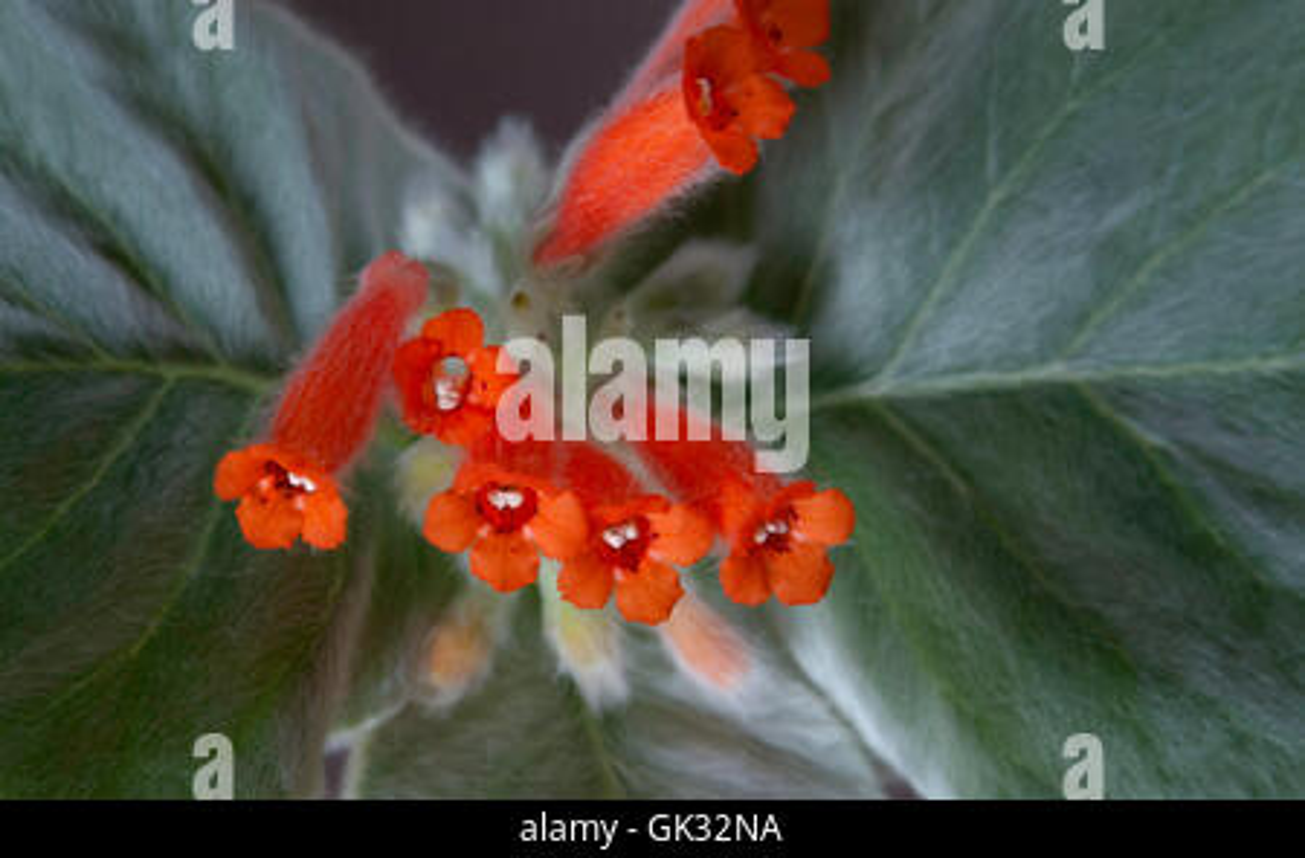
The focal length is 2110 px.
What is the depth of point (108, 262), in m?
0.200
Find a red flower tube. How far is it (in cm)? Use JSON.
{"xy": [323, 415], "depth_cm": 18.2}
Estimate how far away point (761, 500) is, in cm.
18.5
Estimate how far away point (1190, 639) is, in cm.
20.1
